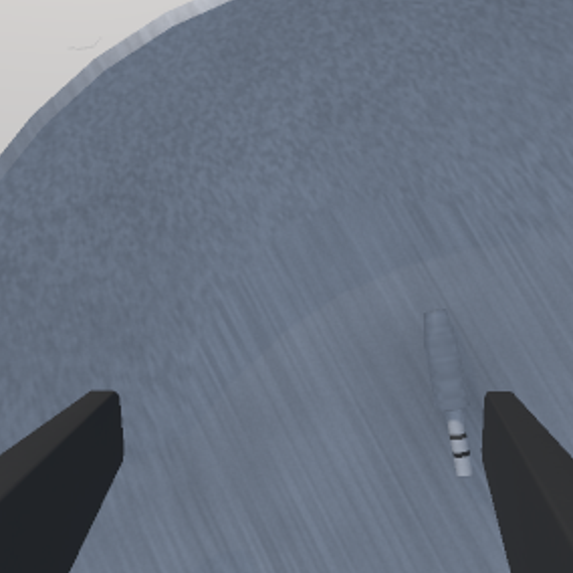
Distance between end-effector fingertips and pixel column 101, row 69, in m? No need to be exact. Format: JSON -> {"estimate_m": 0.07}
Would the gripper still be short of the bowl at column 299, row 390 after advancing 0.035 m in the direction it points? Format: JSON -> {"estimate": false}
